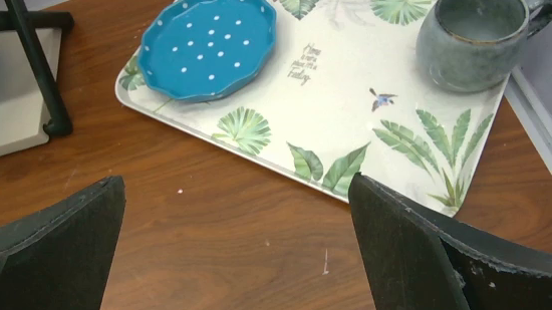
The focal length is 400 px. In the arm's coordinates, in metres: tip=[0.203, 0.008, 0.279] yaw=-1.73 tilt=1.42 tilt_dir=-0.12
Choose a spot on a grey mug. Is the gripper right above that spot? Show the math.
Grey mug: pixel (477, 17)
Going straight down, the gripper lands at: (310, 295)
Gap right in the image ~ 0.198 m
Gap up in the image ~ 0.245 m
Image right, in the arm's axes = (cos(yaw), sin(yaw)) = (cos(-1.73), sin(-1.73)) = (-0.159, -0.987)
Image up, in the arm's axes = (-sin(yaw), cos(yaw)) = (0.987, -0.159)
Move = gap right * image right + gap up * image up = 0.198 * (-0.159, -0.987) + 0.245 * (0.987, -0.159) = (0.210, -0.234) m
Goal = tip + move = (0.203, 0.008) + (0.210, -0.234) = (0.413, -0.226) m
Distance to move = sqrt(0.210**2 + (-0.234)**2) = 0.314 m
Lined up (within 0.02 m)? 0.314 >= 0.02, so no
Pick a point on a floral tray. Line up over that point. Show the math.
Floral tray: pixel (341, 104)
Going straight down, the gripper lands at: (310, 295)
Gap right in the image ~ 0.055 m
Gap up in the image ~ 0.202 m
Image right, in the arm's axes = (cos(yaw), sin(yaw)) = (cos(-1.73), sin(-1.73)) = (-0.159, -0.987)
Image up, in the arm's axes = (-sin(yaw), cos(yaw)) = (0.987, -0.159)
Move = gap right * image right + gap up * image up = 0.055 * (-0.159, -0.987) + 0.202 * (0.987, -0.159) = (0.191, -0.086) m
Goal = tip + move = (0.203, 0.008) + (0.191, -0.086) = (0.394, -0.078) m
Distance to move = sqrt(0.191**2 + (-0.086)**2) = 0.209 m
Lined up already (within 0.02 m)? 0.209 >= 0.02, so no
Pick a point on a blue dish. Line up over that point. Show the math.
Blue dish: pixel (209, 42)
Going straight down, the gripper lands at: (310, 295)
Gap right in the image ~ -0.106 m
Gap up in the image ~ 0.323 m
Image right, in the arm's axes = (cos(yaw), sin(yaw)) = (cos(-1.73), sin(-1.73)) = (-0.159, -0.987)
Image up, in the arm's axes = (-sin(yaw), cos(yaw)) = (0.987, -0.159)
Move = gap right * image right + gap up * image up = -0.106 * (-0.159, -0.987) + 0.323 * (0.987, -0.159) = (0.336, 0.053) m
Goal = tip + move = (0.203, 0.008) + (0.336, 0.053) = (0.539, 0.061) m
Distance to move = sqrt(0.336**2 + 0.053**2) = 0.340 m
Lined up already (within 0.02 m)? 0.340 >= 0.02, so no
